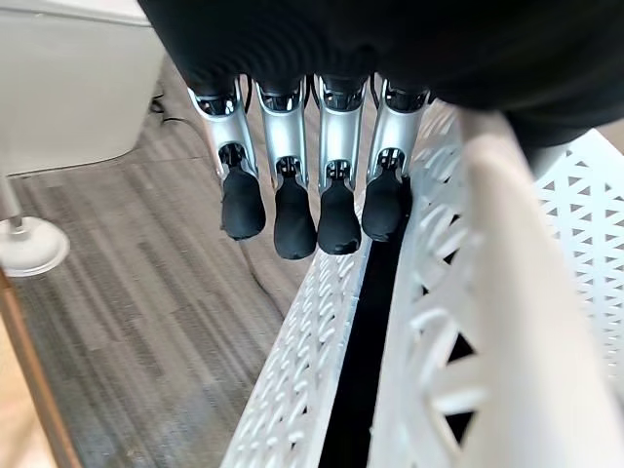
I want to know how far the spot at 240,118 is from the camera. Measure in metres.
about 0.102m
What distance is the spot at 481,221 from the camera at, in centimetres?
about 6.7cm
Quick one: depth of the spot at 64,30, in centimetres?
about 55.5cm
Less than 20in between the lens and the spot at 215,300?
no
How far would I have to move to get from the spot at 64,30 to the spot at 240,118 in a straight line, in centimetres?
about 72.9cm
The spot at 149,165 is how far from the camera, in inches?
about 36.0in
